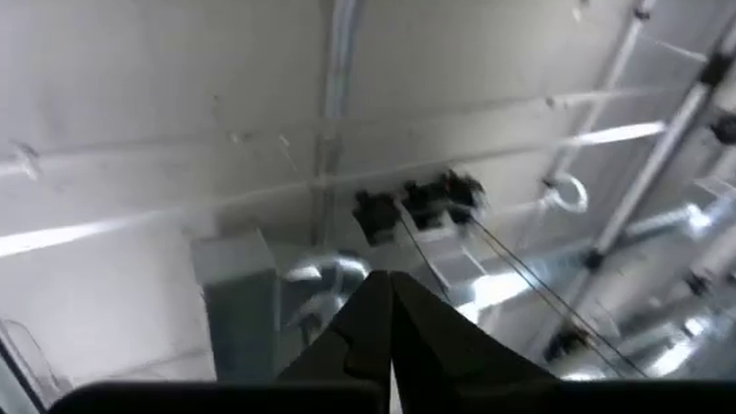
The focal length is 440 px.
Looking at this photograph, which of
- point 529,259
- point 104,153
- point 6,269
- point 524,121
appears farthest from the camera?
point 529,259

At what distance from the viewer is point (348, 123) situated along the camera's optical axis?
1.818 m

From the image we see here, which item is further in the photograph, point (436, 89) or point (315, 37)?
point (436, 89)

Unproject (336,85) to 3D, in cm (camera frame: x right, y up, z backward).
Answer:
(-12.2, 45.6, -165.8)

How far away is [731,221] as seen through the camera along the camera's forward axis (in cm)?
339.5

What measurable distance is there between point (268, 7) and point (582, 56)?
5.044 feet

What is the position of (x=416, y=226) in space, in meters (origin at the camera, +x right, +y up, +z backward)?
(0.246, -0.103, -2.305)

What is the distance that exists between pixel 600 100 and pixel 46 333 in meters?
2.870

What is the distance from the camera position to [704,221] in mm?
3318

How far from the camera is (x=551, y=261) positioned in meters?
3.025

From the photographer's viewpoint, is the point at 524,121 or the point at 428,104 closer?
the point at 428,104

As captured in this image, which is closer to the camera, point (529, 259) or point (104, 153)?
point (104, 153)

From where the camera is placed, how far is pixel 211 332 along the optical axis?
187.4cm

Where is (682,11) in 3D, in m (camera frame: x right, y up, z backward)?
(1.563, 0.973, -2.238)

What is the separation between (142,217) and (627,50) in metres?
2.379

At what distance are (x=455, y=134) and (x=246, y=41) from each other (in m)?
1.070

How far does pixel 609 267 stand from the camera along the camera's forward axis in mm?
3244

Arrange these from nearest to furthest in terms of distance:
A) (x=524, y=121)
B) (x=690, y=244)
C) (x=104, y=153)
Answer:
(x=104, y=153) → (x=524, y=121) → (x=690, y=244)

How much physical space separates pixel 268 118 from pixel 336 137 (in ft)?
1.032

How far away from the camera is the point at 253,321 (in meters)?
1.947

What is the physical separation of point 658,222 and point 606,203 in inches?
21.41

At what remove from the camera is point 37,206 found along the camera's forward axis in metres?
1.427

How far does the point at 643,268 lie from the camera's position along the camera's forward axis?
3421 millimetres
